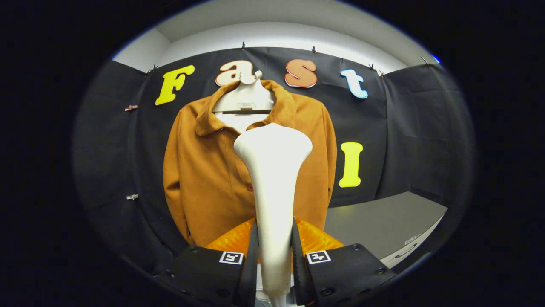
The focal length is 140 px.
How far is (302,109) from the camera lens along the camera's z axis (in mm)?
309

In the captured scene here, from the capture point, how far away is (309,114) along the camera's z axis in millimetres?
308

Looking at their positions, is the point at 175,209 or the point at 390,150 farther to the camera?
the point at 390,150

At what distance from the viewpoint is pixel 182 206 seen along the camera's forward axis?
281mm

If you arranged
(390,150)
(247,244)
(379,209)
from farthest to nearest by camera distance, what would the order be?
(390,150), (379,209), (247,244)

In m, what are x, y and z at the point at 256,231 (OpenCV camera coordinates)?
(-0.017, 0.075, 0.110)

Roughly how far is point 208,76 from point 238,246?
0.923m

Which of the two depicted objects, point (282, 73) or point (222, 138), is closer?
point (222, 138)

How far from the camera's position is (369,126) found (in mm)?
772

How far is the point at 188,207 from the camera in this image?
0.910 feet

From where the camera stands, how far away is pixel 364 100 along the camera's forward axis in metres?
0.741

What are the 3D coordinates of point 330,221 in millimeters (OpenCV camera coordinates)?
(166, 215, 361)

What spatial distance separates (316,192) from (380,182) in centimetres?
89.9

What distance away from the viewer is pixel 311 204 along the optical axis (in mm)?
300

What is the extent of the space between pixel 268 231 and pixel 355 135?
0.873 metres

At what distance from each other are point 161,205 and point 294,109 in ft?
3.336

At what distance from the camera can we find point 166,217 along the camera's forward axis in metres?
0.664

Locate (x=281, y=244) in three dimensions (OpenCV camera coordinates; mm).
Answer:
(6, 88, 103)

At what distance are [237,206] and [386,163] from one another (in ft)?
3.467

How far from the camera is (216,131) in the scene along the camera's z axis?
28.0 centimetres

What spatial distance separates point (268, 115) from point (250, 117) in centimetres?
4.1

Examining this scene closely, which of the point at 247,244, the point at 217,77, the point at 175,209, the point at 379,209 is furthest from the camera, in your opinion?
the point at 217,77
